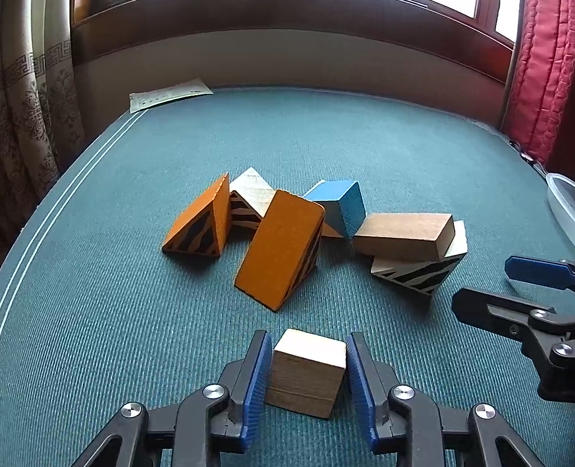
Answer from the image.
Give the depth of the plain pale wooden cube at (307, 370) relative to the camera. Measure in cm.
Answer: About 10.1 centimetres from the camera.
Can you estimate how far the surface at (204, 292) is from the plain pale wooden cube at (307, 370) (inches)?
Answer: About 3.0 inches.
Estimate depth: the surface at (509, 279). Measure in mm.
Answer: I'd say 165 millimetres.
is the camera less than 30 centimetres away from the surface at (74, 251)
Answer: yes
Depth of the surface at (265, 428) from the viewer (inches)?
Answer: Its depth is about 3.8 inches.
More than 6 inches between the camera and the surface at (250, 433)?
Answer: no
